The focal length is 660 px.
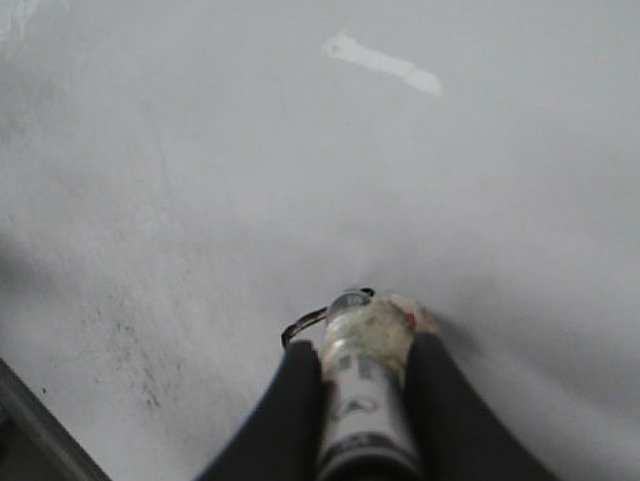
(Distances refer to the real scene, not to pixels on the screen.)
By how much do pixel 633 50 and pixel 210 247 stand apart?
0.155 m

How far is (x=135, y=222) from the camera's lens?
0.883ft

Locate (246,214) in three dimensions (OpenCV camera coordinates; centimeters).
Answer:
(-2.5, -0.9, 23.2)

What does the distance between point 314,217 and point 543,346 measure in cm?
8.0

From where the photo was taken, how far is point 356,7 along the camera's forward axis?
0.190m

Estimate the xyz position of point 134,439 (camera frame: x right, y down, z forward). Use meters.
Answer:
(-0.078, 0.084, 0.292)

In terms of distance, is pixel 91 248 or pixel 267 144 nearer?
pixel 267 144

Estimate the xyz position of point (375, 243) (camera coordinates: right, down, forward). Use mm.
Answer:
(17, 1, 201)

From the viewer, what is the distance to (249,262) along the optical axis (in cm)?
23.4

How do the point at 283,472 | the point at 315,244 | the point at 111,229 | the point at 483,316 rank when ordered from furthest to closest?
the point at 111,229, the point at 315,244, the point at 483,316, the point at 283,472

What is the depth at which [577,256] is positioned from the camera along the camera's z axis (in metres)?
0.166

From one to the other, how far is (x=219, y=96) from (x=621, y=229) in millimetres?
138

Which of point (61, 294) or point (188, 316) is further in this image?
point (61, 294)

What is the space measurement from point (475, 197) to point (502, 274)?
0.073ft

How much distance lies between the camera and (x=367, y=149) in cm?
19.7

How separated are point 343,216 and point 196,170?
0.216 feet

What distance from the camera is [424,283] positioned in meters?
0.193

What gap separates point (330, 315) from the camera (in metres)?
0.214

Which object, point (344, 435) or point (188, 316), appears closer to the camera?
point (344, 435)

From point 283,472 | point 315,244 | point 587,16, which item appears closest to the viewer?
point 283,472

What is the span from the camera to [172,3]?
0.235m

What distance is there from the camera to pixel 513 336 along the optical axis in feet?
0.590

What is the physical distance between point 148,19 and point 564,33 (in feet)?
0.503
